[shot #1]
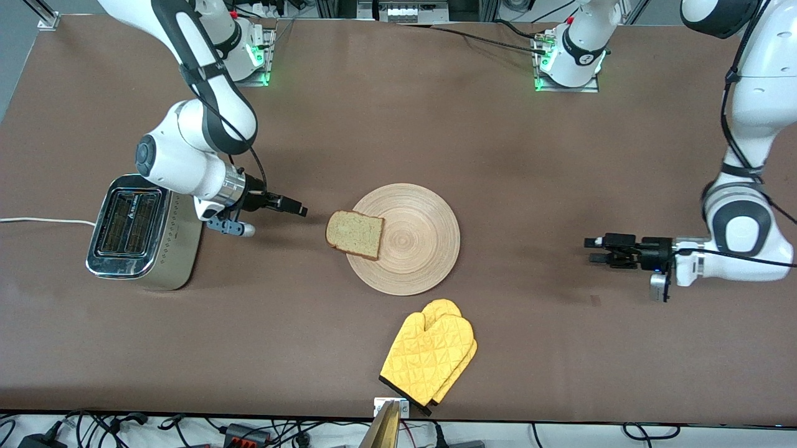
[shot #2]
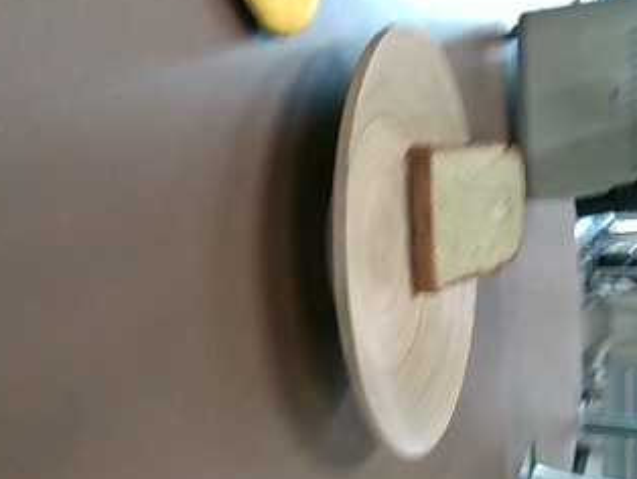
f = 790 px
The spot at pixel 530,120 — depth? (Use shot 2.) 107.3 centimetres
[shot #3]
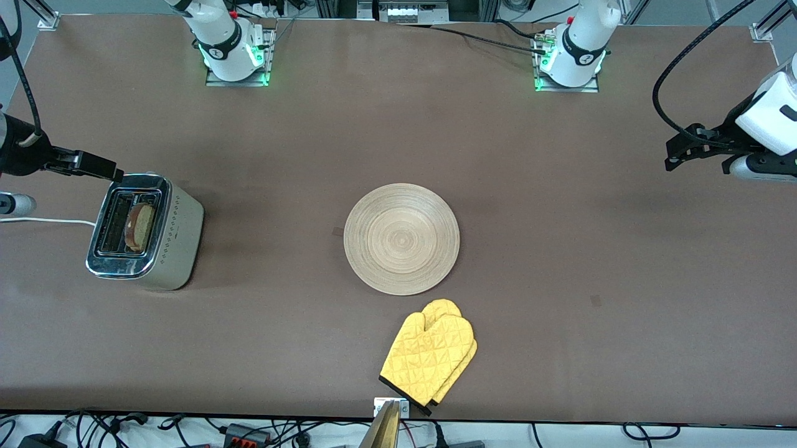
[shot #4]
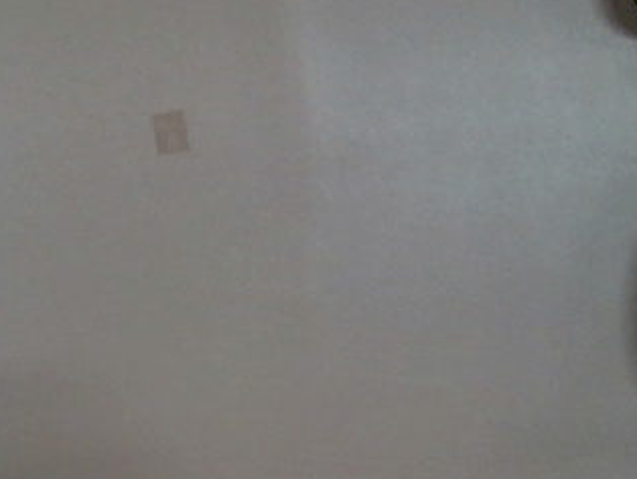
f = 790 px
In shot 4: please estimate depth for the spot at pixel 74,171 56.8 centimetres
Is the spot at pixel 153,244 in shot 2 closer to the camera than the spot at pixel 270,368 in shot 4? yes
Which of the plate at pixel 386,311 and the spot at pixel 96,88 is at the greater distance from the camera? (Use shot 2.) the plate at pixel 386,311
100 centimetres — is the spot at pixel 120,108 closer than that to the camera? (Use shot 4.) yes
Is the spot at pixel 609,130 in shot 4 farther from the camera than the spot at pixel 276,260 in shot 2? yes
